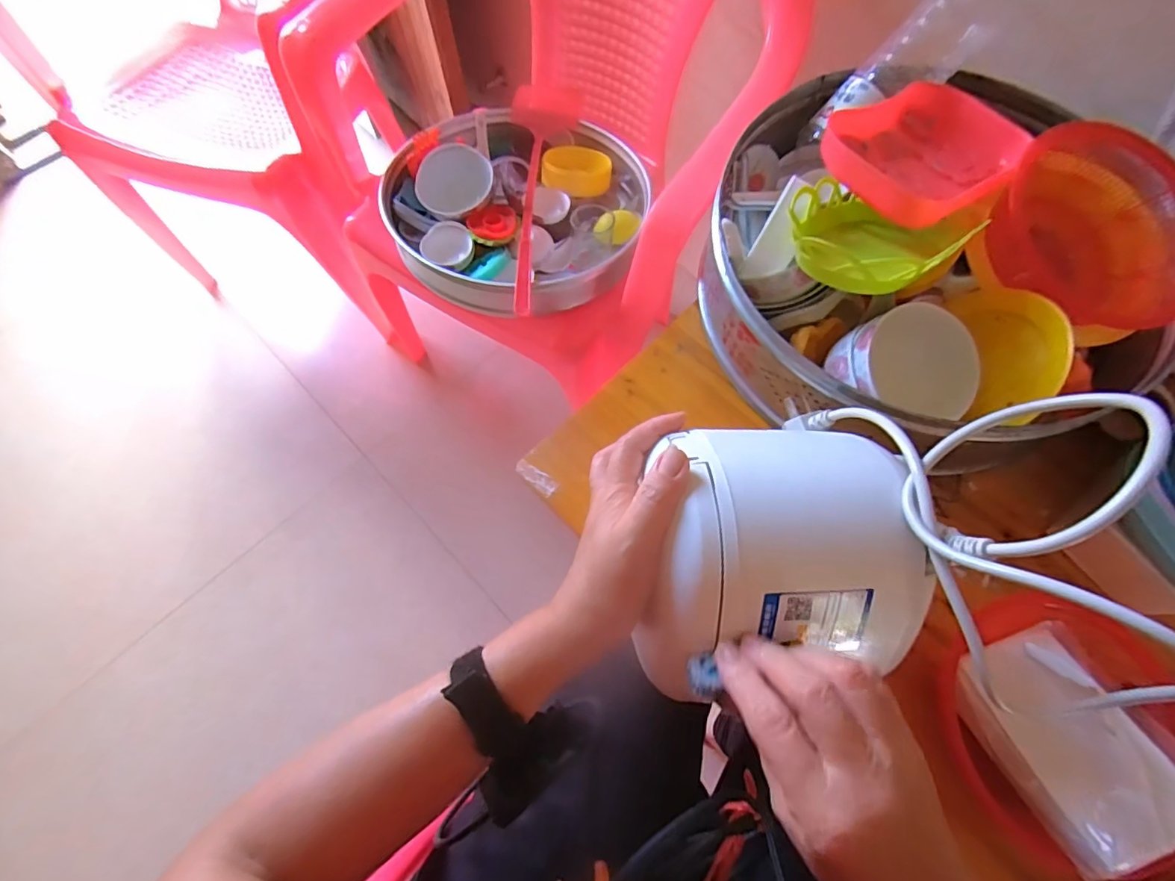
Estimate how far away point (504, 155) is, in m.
0.66
